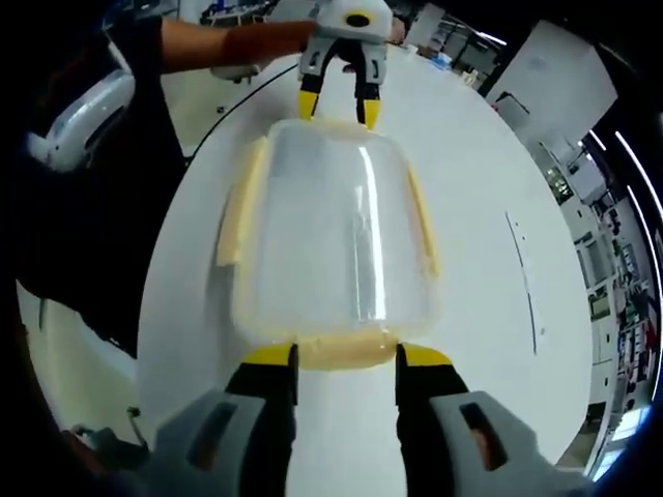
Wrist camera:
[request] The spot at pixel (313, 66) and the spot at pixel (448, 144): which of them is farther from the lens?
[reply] The spot at pixel (448, 144).
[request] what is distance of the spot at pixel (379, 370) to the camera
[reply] 19.0cm.
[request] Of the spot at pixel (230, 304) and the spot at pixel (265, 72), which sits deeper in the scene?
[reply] The spot at pixel (265, 72).
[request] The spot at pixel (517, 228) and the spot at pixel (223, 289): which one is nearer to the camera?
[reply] The spot at pixel (223, 289).
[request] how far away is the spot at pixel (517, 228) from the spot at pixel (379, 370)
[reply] 41.7cm.
